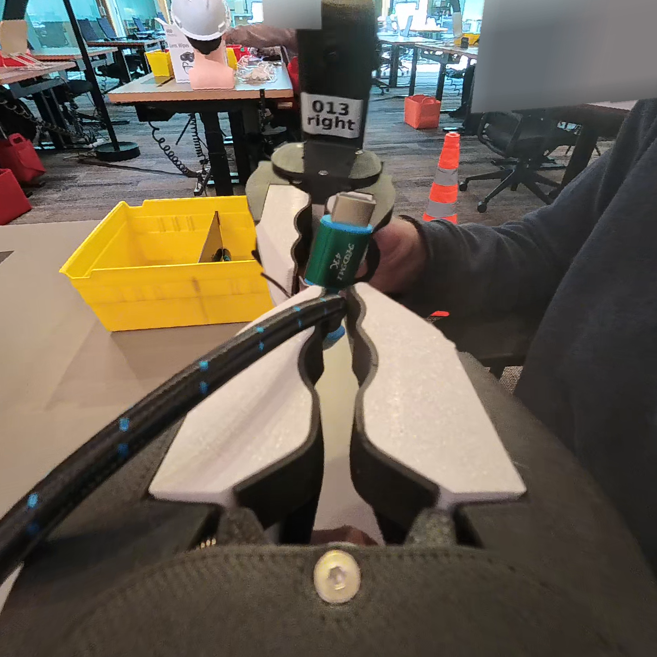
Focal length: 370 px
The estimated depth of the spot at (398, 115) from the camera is 185 inches.
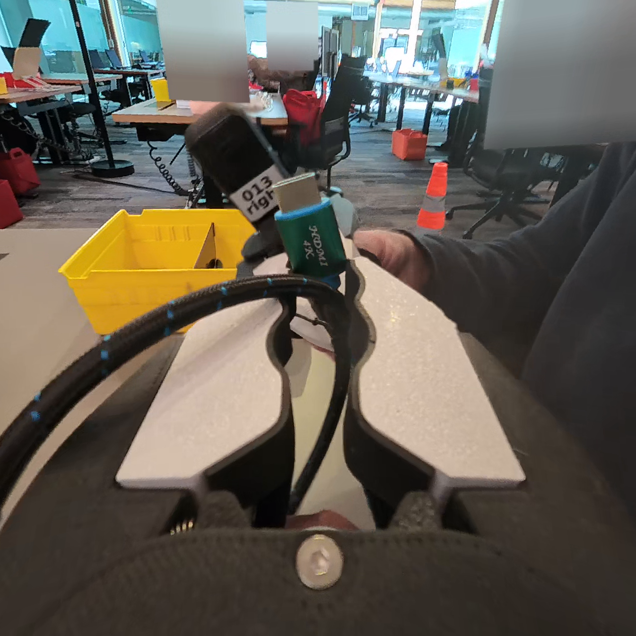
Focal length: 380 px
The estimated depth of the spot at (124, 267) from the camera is 24 inches.
